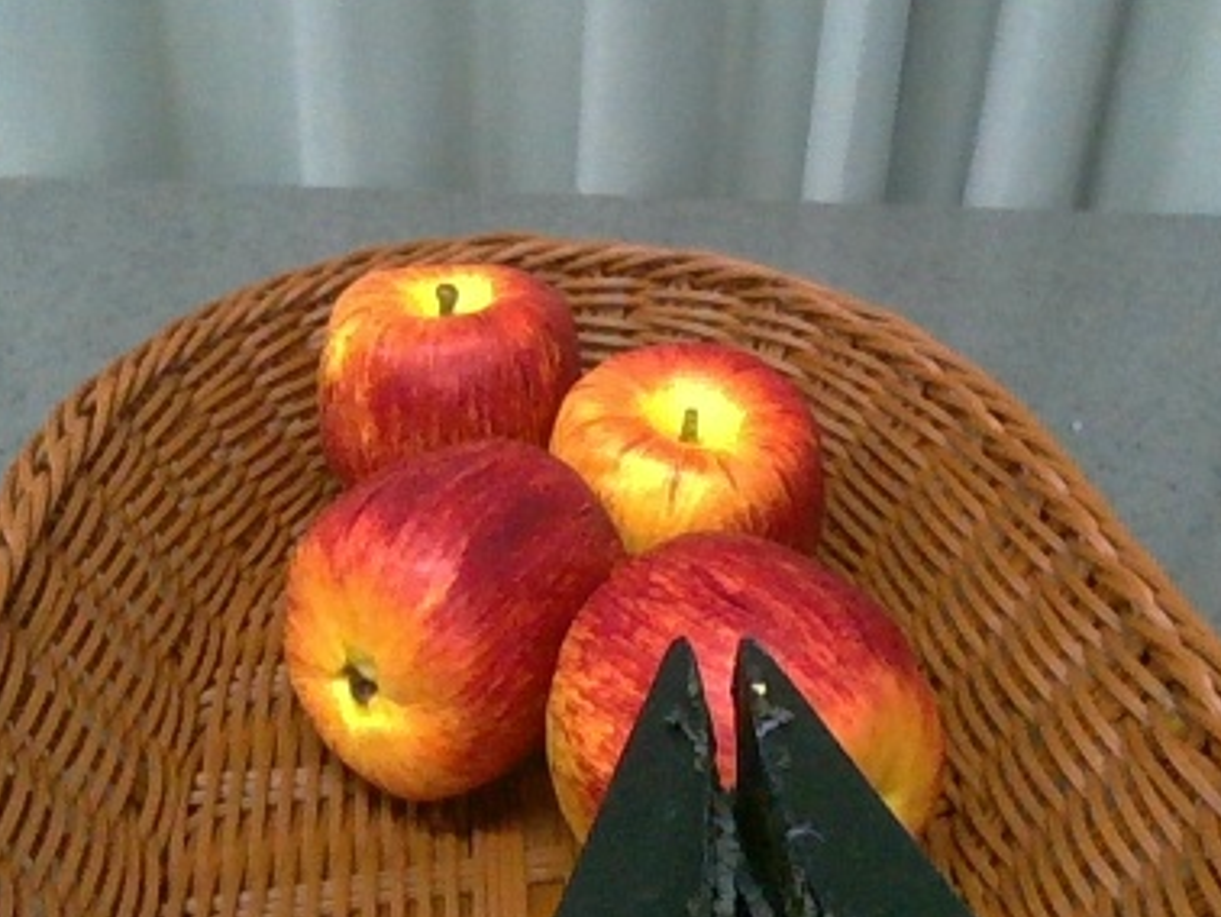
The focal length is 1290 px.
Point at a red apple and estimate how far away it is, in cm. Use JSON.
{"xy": [689, 434], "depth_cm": 29.4}
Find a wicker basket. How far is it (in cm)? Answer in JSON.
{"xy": [101, 902], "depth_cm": 23.8}
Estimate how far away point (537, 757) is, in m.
0.285
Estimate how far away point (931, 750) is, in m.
0.230
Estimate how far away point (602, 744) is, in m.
0.224
